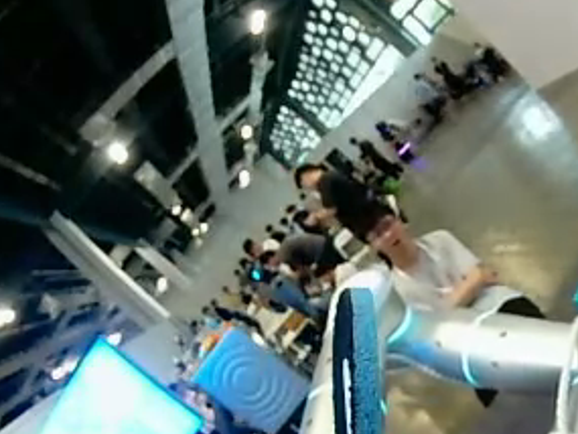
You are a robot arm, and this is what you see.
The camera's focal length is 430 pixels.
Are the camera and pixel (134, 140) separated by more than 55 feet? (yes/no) no
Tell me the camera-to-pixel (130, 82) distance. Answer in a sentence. The camera sees pixel (130, 82) at a depth of 19.4 feet.
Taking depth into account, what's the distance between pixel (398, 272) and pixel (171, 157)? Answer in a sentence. The 3D distance between pixel (398, 272) and pixel (171, 157) comes to 21.8 feet.
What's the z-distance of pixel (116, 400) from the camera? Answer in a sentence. The camera sees pixel (116, 400) at a depth of 5.9 feet.
